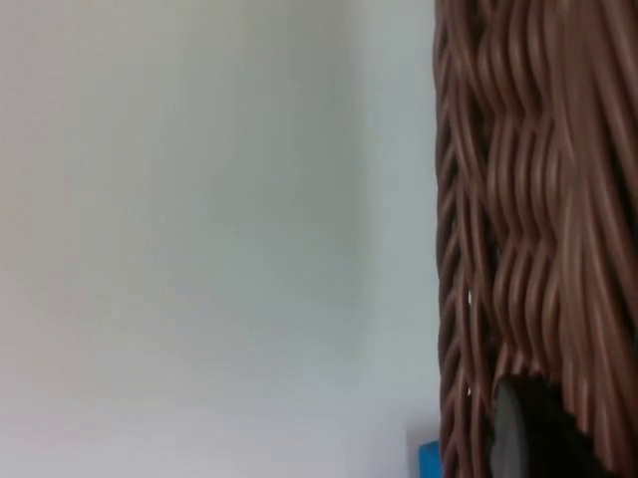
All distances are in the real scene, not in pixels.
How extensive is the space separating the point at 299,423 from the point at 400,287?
107 millimetres

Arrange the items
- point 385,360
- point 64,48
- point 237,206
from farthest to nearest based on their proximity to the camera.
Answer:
point 385,360
point 237,206
point 64,48

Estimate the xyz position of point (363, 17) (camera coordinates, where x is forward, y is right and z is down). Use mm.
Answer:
(372, 24, -141)

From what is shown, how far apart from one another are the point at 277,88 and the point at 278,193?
59 mm

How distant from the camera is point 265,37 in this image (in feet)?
1.111

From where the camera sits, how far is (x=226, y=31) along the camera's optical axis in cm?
32.6

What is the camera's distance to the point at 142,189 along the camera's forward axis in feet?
1.004

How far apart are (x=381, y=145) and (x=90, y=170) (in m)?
0.175

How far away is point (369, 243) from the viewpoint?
1.249ft

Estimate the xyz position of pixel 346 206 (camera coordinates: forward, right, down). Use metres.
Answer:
(0.371, 0.014, -0.026)

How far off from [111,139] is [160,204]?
3.9cm

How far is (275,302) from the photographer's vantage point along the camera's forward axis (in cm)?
34.8

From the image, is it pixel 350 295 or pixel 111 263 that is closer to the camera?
pixel 111 263

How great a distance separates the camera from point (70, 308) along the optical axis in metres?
0.291

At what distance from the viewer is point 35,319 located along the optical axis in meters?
0.283

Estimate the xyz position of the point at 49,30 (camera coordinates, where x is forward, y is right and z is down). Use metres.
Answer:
(0.282, -0.125, -0.101)

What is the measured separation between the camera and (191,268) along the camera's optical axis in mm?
321

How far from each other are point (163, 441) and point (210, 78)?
0.626ft

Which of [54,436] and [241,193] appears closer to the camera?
[54,436]

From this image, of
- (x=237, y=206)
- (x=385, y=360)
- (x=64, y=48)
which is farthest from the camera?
(x=385, y=360)

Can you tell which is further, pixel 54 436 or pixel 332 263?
pixel 332 263

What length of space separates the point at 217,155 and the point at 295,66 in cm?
7.2

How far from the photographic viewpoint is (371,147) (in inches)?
14.91
